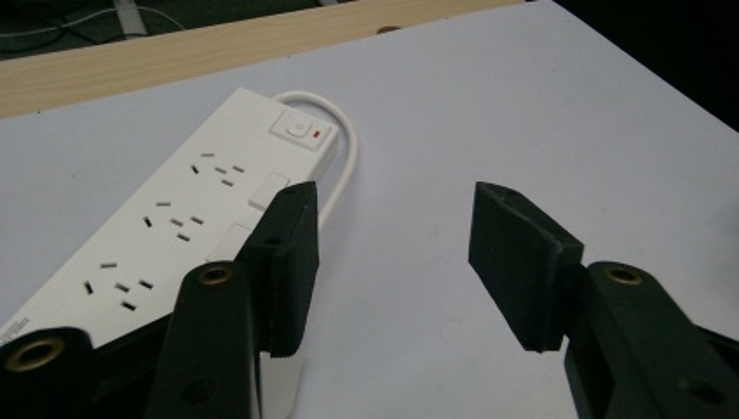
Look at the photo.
Question: Quick one: depth of the point at (412, 240)?
[A] 0.26 m
[B] 0.58 m
[C] 0.39 m
Answer: A

Question: Need the farther of the point at (312, 32) and the point at (467, 325) from the camera.
[A] the point at (467, 325)
[B] the point at (312, 32)
Answer: B

Question: What is the direct line distance between the point at (178, 255) and the point at (481, 35)?
[A] 0.27 m
[B] 0.79 m
[C] 0.56 m
[D] 0.39 m
Answer: D

Question: Depth of the point at (481, 35) from the viewer?
[A] 0.63 m
[B] 0.43 m
Answer: B

Question: For this photo, is the point at (178, 255) or the point at (438, 240) closer to the camera?
[A] the point at (178, 255)
[B] the point at (438, 240)
Answer: A

Question: Estimate the distance between the camera and the point at (447, 370).
[A] 0.14 m
[B] 0.33 m
[C] 0.51 m
[D] 0.22 m
Answer: D

